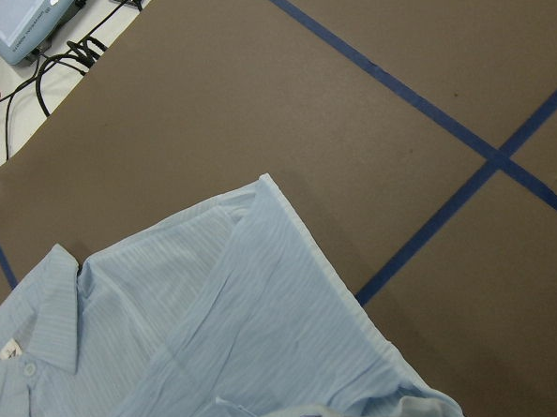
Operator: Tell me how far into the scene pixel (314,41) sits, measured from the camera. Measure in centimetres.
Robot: Around 39.7 cm
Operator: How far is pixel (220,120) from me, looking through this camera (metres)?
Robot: Around 0.415 m
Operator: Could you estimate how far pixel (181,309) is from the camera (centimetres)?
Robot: Around 37.6 cm
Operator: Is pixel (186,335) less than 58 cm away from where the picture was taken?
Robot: Yes
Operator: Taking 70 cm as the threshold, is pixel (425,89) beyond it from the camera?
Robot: No
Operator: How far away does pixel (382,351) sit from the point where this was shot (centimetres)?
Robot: Around 29.8 cm
